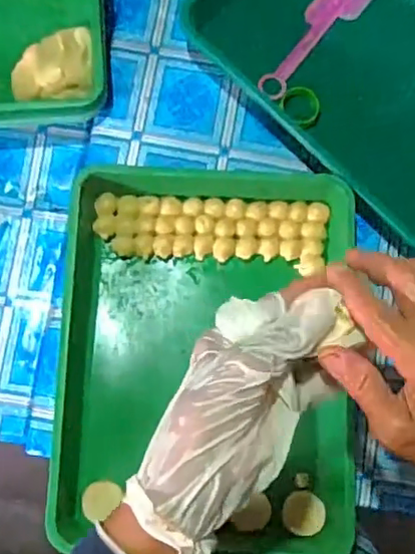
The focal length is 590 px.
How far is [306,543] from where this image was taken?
0.53 meters

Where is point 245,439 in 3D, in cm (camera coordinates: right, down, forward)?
(2.2, 9.4, 33.8)

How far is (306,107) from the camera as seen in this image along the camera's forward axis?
64.1cm

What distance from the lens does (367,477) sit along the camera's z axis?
56.2cm

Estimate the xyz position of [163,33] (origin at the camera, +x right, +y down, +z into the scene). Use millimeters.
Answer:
(-48, -265, 660)

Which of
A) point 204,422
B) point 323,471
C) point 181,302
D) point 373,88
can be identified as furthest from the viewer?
point 373,88

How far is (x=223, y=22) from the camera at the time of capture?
671 millimetres

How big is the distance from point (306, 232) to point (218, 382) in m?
0.30

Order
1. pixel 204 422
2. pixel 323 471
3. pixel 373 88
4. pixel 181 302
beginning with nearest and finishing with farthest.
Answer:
pixel 204 422 → pixel 323 471 → pixel 181 302 → pixel 373 88

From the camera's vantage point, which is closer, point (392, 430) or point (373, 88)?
point (392, 430)

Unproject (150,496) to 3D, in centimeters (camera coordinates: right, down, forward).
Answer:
(-3.2, 12.4, 32.4)

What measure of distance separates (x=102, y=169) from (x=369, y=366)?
0.35m

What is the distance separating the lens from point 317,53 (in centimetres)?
66.1

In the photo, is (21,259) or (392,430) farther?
(21,259)

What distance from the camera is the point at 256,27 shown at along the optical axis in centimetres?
69.6

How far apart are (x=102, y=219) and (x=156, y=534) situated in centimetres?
35.5

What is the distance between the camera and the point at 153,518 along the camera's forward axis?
1.037ft

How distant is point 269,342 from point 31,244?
381 millimetres

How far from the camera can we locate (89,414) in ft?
1.83

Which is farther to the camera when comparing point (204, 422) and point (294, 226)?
point (294, 226)

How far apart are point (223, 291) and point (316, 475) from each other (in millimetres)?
201

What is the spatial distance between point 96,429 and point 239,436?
10.42 inches

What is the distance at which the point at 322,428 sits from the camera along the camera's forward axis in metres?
0.56
